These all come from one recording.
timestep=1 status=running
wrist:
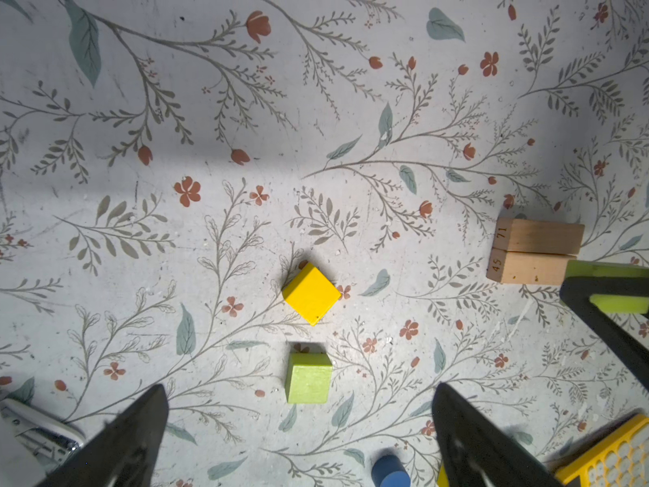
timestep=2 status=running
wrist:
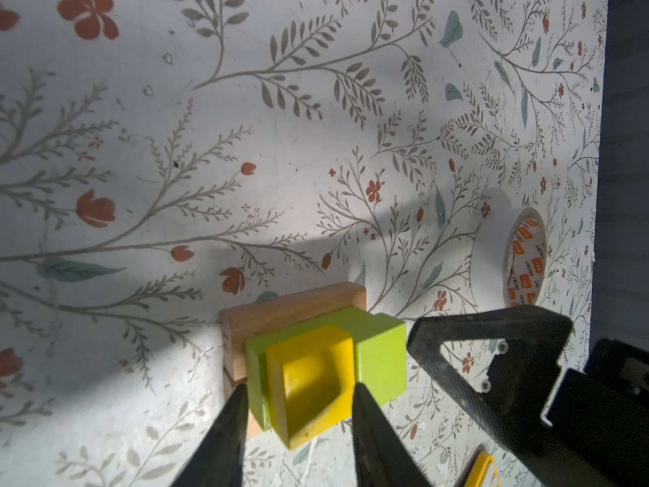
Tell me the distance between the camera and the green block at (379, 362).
~11.5 centimetres
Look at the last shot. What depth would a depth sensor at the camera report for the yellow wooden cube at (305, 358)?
~9.2 centimetres
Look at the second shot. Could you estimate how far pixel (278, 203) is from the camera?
~13.1 centimetres
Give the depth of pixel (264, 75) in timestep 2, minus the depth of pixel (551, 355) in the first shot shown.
-16.8 centimetres
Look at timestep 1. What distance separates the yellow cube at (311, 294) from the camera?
~19.0 centimetres
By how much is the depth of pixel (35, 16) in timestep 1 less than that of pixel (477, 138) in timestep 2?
10.2 centimetres
